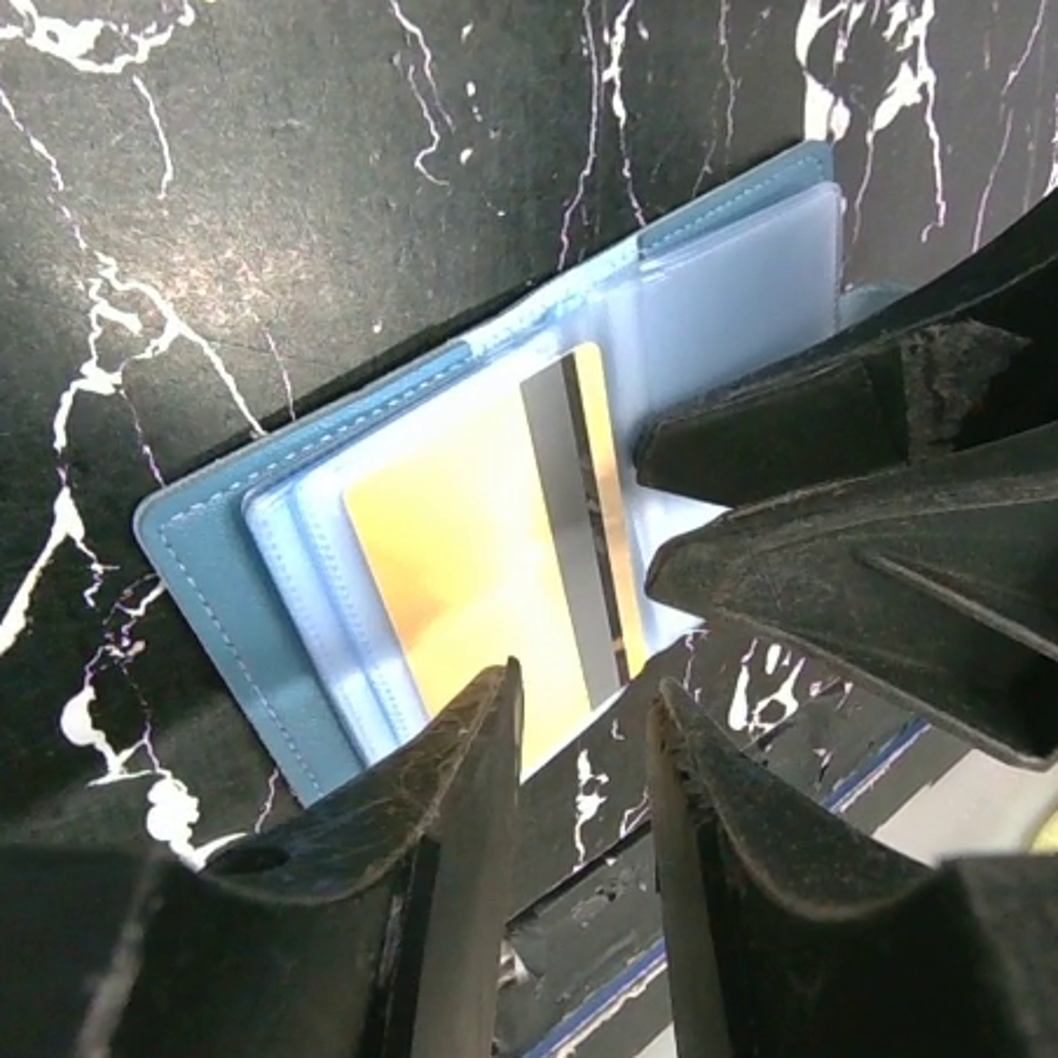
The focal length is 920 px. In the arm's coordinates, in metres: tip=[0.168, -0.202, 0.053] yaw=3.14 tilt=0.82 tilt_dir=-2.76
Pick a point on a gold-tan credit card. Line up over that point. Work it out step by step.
Gold-tan credit card: pixel (457, 562)
Where the gripper would land: (467, 607)
Gap right in the image: about -0.002 m
Gap up in the image: about 0.010 m
Image right, in the arm's axes = (cos(yaw), sin(yaw)) = (cos(3.14), sin(3.14)) = (-1.000, 0.002)
Image up, in the arm's axes = (-sin(yaw), cos(yaw)) = (-0.002, -1.000)
Move = gap right * image right + gap up * image up = -0.002 * (-1.000, 0.002) + 0.010 * (-0.002, -1.000) = (0.002, -0.010) m
New position = tip + move = (0.168, -0.202) + (0.002, -0.010) = (0.170, -0.212) m
Length of the move = sqrt(0.002^2 + (-0.010)^2) = 0.010 m
Lined up already (within 0.02 m)? 0.010 < 0.02, so yes
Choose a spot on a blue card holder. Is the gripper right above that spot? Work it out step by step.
Blue card holder: pixel (211, 551)
Where the gripper would land: (467, 607)
Gap right in the image: about -0.039 m
Gap up in the image: about 0.026 m
Image right, in the arm's axes = (cos(yaw), sin(yaw)) = (cos(3.14), sin(3.14)) = (-1.000, 0.002)
Image up, in the arm's axes = (-sin(yaw), cos(yaw)) = (-0.002, -1.000)
Move = gap right * image right + gap up * image up = -0.039 * (-1.000, 0.002) + 0.026 * (-0.002, -1.000) = (0.039, -0.026) m
New position = tip + move = (0.168, -0.202) + (0.039, -0.026) = (0.207, -0.228) m
Length of the move = sqrt(0.039^2 + (-0.026)^2) = 0.047 m
Lined up (within 0.02 m)? 0.047 >= 0.02, so no
